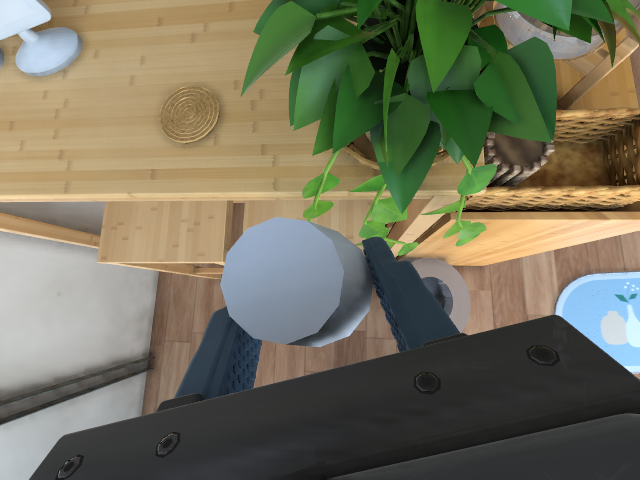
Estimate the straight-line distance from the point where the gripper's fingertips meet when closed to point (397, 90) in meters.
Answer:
0.150

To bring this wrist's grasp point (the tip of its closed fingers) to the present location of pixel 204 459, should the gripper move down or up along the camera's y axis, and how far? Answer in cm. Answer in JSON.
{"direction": "down", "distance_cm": 2.3}

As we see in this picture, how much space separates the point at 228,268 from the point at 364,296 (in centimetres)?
5.5

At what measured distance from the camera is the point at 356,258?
10.9 centimetres

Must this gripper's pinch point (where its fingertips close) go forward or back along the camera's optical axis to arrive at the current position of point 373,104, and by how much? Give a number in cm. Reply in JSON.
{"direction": "forward", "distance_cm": 6.2}

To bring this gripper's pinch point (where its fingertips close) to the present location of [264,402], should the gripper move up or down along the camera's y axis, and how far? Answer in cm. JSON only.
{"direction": "down", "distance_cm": 1.7}

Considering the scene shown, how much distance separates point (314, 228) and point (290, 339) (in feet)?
0.097

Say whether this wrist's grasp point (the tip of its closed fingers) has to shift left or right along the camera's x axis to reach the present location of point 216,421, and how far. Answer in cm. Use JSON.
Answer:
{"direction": "left", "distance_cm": 1.7}

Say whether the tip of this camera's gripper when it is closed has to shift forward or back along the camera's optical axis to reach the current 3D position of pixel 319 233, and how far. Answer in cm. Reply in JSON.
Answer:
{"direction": "back", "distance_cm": 7.1}

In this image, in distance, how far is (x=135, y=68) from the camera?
0.461m

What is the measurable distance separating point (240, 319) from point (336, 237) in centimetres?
4.0

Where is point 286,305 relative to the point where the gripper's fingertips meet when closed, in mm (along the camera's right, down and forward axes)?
(-6, 1, -73)

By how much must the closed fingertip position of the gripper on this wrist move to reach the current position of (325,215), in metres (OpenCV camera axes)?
(0.016, -0.074, 0.557)

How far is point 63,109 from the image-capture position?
1.515ft

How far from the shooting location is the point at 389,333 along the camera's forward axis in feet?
4.240

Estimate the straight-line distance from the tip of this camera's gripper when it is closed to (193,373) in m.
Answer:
0.074

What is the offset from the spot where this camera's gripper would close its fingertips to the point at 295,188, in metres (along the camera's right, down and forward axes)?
(-0.029, -0.084, 0.246)

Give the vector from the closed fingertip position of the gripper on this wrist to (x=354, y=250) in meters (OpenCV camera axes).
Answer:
(0.016, -0.012, -0.039)

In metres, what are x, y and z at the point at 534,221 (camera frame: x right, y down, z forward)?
(0.389, -0.034, 0.544)

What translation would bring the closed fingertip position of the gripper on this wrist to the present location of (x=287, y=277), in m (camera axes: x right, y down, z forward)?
(-0.006, -0.006, -0.072)
